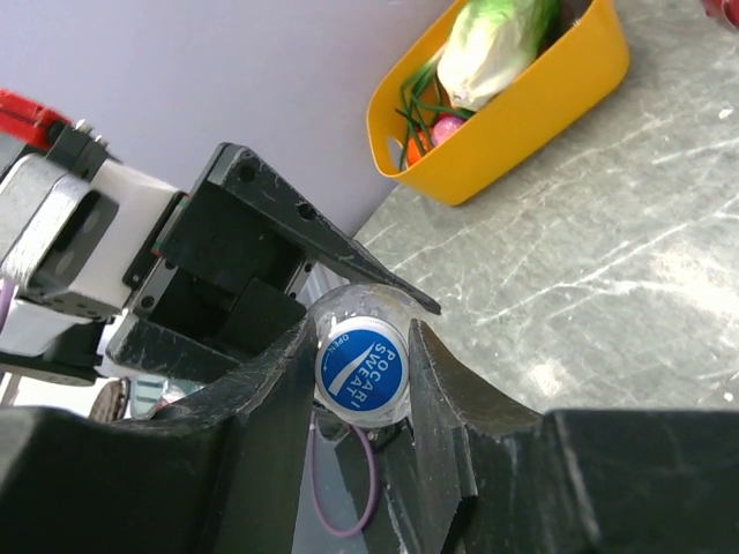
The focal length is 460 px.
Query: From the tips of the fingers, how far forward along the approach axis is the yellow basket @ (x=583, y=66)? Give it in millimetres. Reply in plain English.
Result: Depth-wise, along the approach, the yellow basket @ (x=583, y=66) lies in front of the fingers by 378 millimetres.
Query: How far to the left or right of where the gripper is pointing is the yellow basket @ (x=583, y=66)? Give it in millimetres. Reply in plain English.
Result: The horizontal offset in the image from the tool tip to the yellow basket @ (x=583, y=66) is 212 millimetres to the right.
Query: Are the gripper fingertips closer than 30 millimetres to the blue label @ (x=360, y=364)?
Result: Yes.
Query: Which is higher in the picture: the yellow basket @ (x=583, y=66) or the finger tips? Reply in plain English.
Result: In the picture, the yellow basket @ (x=583, y=66) appears higher than the finger tips.
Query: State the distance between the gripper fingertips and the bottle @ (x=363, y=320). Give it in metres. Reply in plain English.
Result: The gap from the gripper tips to the bottle @ (x=363, y=320) is around 0.012 metres.
